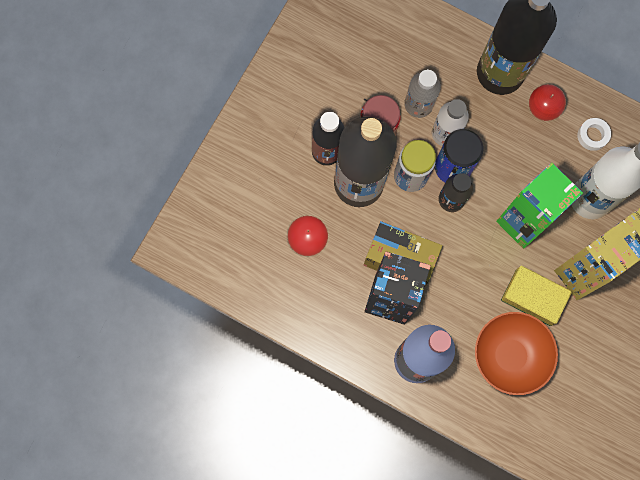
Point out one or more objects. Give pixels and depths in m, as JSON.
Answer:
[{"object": "box", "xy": [538, 205], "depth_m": 1.611}, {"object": "bowl", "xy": [516, 353], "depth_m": 1.771}]

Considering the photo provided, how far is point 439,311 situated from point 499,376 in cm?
14.8

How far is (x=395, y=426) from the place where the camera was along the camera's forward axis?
234.1cm

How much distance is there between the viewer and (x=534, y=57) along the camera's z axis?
1713 millimetres

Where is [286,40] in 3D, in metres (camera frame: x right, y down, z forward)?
(-0.060, -0.360, 1.882)

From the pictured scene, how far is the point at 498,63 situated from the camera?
175.2 centimetres

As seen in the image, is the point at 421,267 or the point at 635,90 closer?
the point at 421,267

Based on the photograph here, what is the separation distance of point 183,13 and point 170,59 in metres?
0.122

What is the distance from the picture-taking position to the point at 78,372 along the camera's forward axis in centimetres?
234.9

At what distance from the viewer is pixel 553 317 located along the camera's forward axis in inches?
68.87

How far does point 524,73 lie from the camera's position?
1.781 metres

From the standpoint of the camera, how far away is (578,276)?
1.715 m

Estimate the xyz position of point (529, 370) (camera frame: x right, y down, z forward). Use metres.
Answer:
(0.354, 0.221, 1.763)

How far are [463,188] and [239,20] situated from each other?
3.372ft

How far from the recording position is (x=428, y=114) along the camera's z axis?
1857 mm

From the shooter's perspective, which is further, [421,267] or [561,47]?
[561,47]

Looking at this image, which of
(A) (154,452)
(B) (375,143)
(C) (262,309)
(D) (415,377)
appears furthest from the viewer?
(A) (154,452)

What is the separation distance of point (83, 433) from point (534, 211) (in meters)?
1.201
